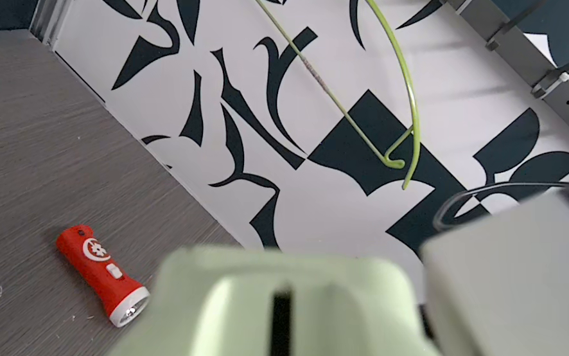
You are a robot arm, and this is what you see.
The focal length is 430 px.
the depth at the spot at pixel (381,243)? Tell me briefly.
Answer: 0.714m.
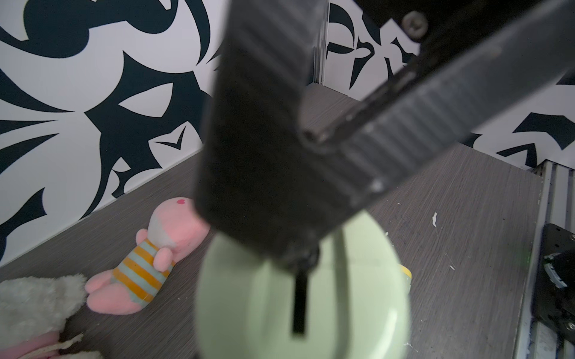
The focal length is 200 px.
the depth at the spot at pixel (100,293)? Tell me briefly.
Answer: 0.278m.
